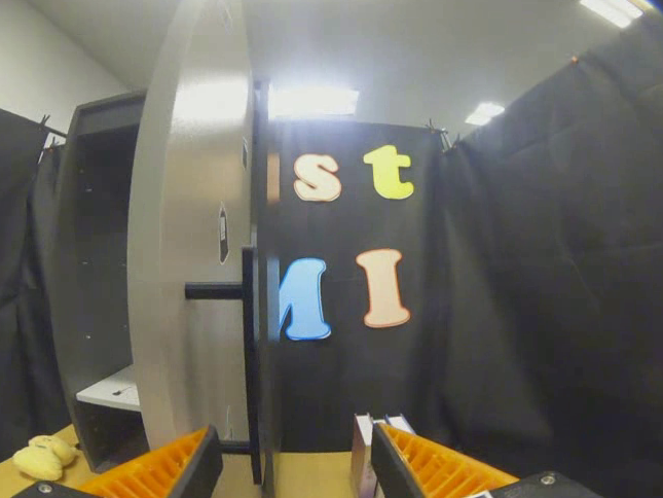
- camera depth of the grey cabinet at [96, 295]: 54.8 cm
- the pale shelf at [114, 389] or the point at [124, 333] nearer camera: the pale shelf at [114, 389]
- nearer the camera, the point at [301, 272] or the point at [140, 102]: the point at [140, 102]
- the point at [368, 292] depth estimate: 108.3 cm
- the point at [441, 310] z-depth: 109.0 cm
- depth reading for the point at [435, 376]: 104.0 cm
- the point at [428, 232] depth (from camera): 114.5 cm
